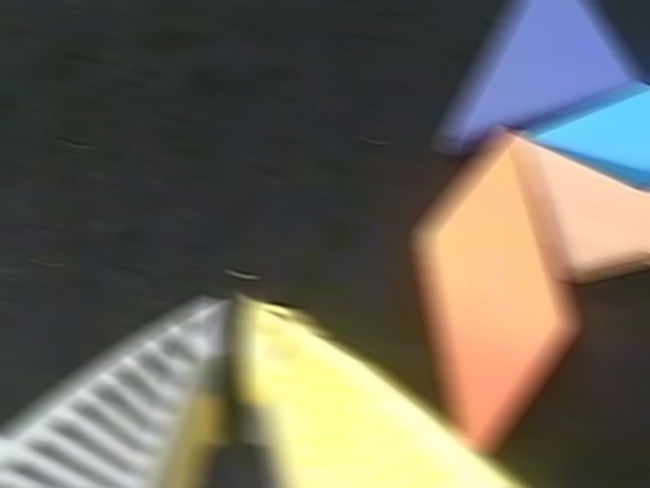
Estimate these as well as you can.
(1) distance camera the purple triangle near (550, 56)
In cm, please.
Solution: 20.3 cm
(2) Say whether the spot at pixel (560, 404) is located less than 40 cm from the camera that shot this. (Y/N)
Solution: Y
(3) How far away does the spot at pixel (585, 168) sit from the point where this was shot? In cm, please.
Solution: 18.9 cm
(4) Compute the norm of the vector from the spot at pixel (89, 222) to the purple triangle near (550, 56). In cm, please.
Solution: 11.2 cm
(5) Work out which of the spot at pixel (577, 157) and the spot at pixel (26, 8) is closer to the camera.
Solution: The spot at pixel (577, 157)
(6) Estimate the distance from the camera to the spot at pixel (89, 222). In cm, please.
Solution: 19.6 cm
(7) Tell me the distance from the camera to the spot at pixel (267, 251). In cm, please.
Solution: 19.2 cm
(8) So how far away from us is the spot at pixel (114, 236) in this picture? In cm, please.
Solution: 19.4 cm
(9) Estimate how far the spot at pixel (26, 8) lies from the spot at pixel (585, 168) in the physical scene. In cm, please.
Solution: 14.6 cm
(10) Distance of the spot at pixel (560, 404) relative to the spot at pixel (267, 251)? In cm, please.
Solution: 6.7 cm
